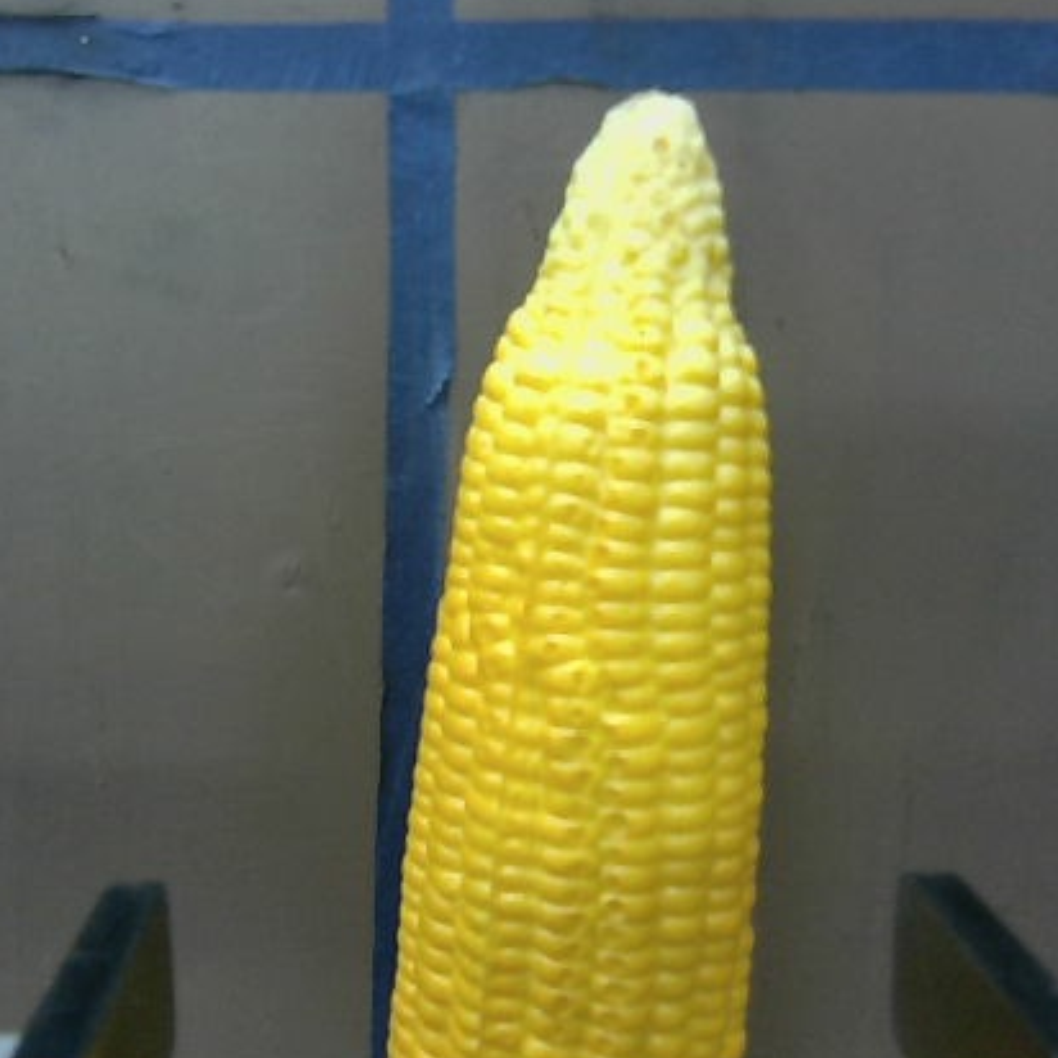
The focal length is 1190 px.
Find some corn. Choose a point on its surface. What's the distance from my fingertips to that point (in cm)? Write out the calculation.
Where the fingertips would meet: pixel (522, 905), depth ≈ 16.0 cm
Corn: pixel (586, 784), depth ≈ 15.1 cm
Forward = object depth - fingertip depth = 15.1 - 16.0 = -0.9 cm
Right of the fingertips ≈ 0.7 cm
Down from the fingertips ≈ -1.9 cm
Straight-line distance = √(forward² + right² + down²) = √((-0.9)² + 0.7² + (-1.9)²) = 2.2 cm
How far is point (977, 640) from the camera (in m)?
0.185
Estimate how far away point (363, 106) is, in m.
0.183
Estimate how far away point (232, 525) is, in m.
0.197
